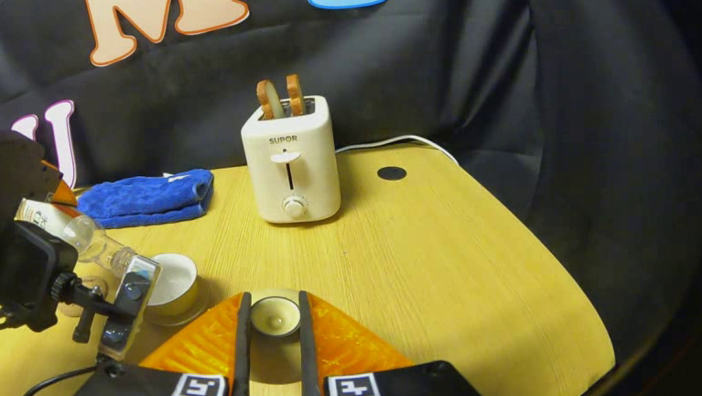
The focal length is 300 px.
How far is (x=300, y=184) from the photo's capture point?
38.3 centimetres

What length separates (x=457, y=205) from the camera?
0.431m

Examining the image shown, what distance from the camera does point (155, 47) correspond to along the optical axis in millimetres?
443

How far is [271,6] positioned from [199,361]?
0.619 m

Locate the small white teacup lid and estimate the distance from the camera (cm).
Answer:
(275, 315), 12.8 cm

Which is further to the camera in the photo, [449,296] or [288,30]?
[288,30]

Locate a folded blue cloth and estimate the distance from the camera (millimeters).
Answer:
(145, 198), 475 millimeters

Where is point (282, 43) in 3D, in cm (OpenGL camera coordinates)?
(-12.1, 34.7, -49.9)

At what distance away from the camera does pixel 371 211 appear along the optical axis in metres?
0.444

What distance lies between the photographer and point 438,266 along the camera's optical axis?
1.068ft

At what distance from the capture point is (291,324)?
12.5 centimetres

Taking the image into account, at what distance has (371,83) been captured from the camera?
549 millimetres

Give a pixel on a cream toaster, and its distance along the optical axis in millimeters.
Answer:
(290, 164), 365 millimeters

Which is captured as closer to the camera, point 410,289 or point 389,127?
point 410,289

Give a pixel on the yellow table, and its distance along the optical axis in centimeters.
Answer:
[441,274], 31.2 centimeters

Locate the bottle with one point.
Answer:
(84,236)

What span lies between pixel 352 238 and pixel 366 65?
38.1 centimetres

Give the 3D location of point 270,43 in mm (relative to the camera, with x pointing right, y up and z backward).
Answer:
(-145, 348, -495)

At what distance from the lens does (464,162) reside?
0.660 metres

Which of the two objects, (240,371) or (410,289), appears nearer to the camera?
(240,371)

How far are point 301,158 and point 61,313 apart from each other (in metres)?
0.421

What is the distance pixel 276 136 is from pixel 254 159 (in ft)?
0.161
